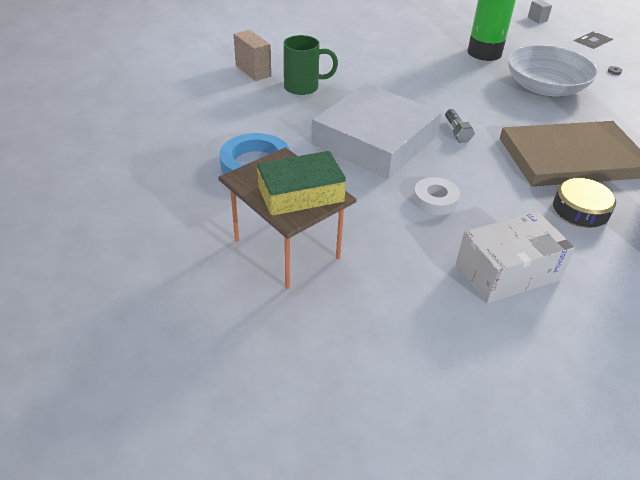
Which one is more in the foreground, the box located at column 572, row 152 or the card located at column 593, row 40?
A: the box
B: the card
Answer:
A
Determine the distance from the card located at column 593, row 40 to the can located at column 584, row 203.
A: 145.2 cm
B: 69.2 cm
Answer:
B
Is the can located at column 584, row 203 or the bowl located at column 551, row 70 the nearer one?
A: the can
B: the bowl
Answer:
A
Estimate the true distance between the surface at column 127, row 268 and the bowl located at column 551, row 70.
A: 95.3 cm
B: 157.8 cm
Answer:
A
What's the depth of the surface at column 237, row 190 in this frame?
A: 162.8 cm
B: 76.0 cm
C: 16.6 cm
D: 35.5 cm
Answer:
B
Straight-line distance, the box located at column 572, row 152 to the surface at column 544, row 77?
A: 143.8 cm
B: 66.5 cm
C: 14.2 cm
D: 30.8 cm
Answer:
D
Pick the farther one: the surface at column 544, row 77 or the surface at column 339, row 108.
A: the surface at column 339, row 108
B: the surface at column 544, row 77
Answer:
B
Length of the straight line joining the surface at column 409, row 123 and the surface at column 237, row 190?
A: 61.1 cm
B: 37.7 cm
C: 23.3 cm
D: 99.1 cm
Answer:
B
